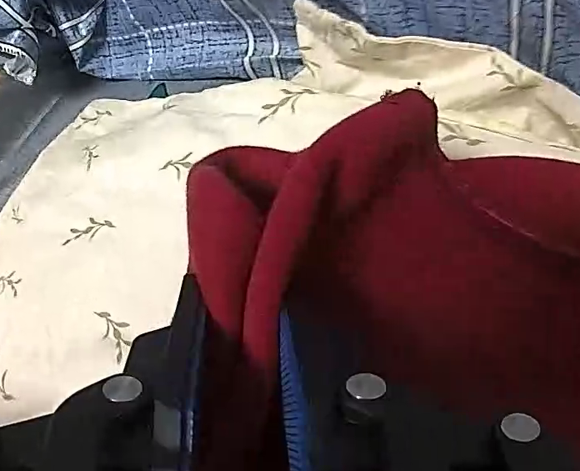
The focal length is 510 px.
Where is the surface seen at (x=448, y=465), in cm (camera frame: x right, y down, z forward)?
(2.5, 3.6, 7.1)

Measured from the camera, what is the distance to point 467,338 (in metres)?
0.131

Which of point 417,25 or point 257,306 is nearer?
point 257,306

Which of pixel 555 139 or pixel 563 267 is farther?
pixel 555 139

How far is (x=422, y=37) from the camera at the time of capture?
0.203 meters

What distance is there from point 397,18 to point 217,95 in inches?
3.50

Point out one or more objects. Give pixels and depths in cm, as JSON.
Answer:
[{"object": "red garment", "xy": [518, 336], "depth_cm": 13.1}]

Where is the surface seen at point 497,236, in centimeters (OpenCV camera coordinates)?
(6.2, 0.2, 14.5)

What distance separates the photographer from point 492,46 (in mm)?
200

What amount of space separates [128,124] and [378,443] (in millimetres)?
202

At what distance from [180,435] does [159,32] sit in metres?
0.278

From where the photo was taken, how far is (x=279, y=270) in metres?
0.112

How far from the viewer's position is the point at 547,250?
0.468 feet

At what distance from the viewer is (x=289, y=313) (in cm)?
10.5

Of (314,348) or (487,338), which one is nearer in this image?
(314,348)

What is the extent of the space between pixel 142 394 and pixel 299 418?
1.03 inches

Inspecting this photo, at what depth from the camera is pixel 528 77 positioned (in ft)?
0.631

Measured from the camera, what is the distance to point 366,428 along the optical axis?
0.081 meters
